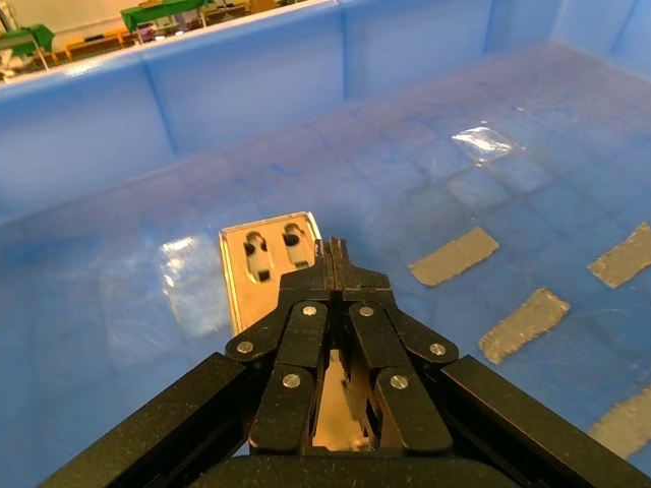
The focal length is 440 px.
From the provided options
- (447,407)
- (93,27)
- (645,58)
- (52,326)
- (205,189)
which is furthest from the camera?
(93,27)

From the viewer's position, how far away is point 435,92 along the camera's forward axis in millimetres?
331

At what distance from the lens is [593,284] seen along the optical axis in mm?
211

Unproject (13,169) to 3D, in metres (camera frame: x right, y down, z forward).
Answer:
(-0.176, -0.042, 0.242)

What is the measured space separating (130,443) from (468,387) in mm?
67

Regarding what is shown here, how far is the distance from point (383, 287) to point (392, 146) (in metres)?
0.168

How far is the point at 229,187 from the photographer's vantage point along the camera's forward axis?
270mm

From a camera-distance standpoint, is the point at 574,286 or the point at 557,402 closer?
the point at 557,402

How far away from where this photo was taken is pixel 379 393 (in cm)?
9.1

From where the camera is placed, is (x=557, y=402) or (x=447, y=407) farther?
(x=557, y=402)

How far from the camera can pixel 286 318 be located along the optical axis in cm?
12.3

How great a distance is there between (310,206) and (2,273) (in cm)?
17.3

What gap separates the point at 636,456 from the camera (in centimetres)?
16.0

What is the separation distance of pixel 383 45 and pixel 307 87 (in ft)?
0.204

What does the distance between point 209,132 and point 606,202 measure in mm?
239

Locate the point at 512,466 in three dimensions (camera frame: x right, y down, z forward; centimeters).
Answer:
(3.6, 4.3, 8.6)

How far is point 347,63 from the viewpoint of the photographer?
0.304 metres

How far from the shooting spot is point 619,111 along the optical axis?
30.5 cm

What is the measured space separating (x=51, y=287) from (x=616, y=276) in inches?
11.09

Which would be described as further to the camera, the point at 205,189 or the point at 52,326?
the point at 205,189

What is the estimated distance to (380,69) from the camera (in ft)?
1.052

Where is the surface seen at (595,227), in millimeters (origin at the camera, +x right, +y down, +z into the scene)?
(141, -9, 235)

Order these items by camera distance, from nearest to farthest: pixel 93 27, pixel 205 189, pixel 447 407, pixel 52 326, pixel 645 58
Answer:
pixel 447 407, pixel 52 326, pixel 205 189, pixel 645 58, pixel 93 27
